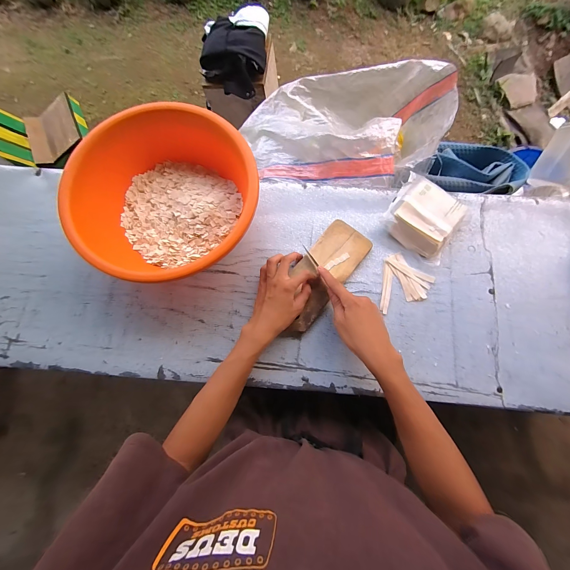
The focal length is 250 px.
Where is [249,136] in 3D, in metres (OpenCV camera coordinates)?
(-0.100, -0.422, 0.719)

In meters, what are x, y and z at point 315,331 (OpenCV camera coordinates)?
(0.056, 0.086, 0.467)

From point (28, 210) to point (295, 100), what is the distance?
2.169ft

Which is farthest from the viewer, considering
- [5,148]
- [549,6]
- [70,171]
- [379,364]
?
[549,6]

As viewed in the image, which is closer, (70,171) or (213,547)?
(213,547)

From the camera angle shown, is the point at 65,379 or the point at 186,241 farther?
the point at 65,379

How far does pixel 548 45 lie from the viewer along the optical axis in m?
1.502

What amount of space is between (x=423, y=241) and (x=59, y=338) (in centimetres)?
71.2

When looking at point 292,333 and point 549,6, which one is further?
point 549,6

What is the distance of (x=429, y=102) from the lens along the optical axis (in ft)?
2.091

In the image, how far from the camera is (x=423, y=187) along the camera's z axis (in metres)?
0.480

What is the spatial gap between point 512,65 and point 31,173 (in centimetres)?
228.6

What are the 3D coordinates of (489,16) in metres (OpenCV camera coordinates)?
(1.293, -1.697, 1.605)

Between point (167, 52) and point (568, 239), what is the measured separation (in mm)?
2469

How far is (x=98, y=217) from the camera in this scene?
1.513 feet

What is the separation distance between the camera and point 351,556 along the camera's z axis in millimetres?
200

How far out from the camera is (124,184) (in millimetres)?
500

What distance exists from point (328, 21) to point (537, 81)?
1408mm

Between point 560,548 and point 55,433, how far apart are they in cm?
224.9

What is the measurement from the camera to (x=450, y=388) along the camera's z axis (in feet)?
1.430

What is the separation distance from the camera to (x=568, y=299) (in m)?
0.459

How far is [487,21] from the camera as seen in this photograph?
1606 mm

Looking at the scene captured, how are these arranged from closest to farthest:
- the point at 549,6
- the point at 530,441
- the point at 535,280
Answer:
the point at 535,280 < the point at 530,441 < the point at 549,6
